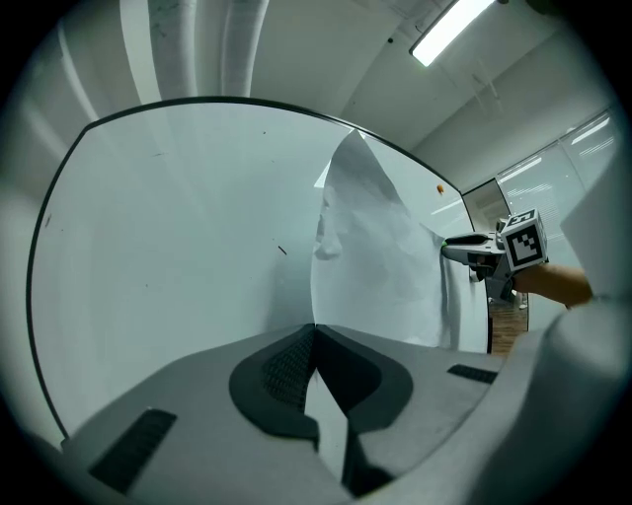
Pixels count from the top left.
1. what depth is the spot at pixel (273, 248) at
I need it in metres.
0.139 m.
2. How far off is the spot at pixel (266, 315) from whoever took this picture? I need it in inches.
4.8 in.
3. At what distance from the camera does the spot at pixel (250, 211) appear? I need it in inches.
5.4 in.
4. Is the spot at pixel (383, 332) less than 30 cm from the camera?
Yes.
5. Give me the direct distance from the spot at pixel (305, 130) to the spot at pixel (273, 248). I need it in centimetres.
19.4 cm.
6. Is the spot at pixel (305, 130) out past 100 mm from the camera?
Yes.
